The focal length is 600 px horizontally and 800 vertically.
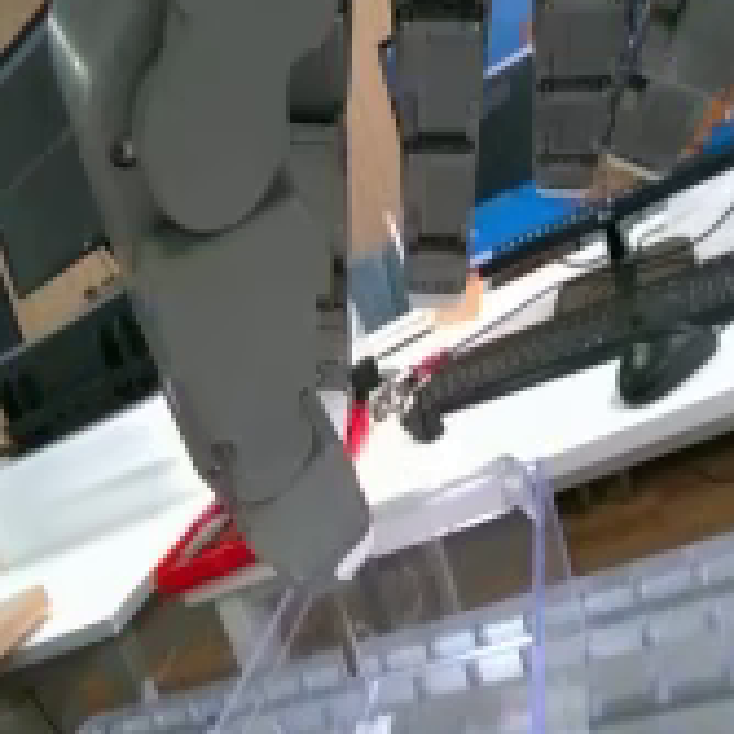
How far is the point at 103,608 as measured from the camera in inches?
30.29

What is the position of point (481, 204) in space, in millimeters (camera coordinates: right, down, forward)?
(179, -191, 929)

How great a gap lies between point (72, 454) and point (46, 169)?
17.20 inches

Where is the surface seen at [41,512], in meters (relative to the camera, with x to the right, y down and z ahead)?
(-0.595, 0.200, 1.134)

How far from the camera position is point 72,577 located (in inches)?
37.13

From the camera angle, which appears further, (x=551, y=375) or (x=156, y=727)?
(x=551, y=375)

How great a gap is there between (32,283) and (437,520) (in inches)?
49.32

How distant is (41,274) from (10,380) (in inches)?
8.10

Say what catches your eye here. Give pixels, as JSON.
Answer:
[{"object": "clear container", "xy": [538, 630]}]

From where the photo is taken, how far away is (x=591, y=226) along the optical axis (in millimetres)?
861

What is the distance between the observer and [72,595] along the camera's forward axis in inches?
34.07

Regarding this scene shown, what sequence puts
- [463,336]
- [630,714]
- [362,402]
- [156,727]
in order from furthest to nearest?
[463,336]
[362,402]
[156,727]
[630,714]

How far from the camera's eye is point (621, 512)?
1.853 metres

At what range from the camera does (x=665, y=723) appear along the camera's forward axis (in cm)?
20.0

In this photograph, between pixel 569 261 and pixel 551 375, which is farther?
pixel 569 261

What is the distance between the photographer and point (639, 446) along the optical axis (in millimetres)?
528

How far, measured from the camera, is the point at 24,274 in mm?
1284

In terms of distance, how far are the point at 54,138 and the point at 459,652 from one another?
117.1 centimetres
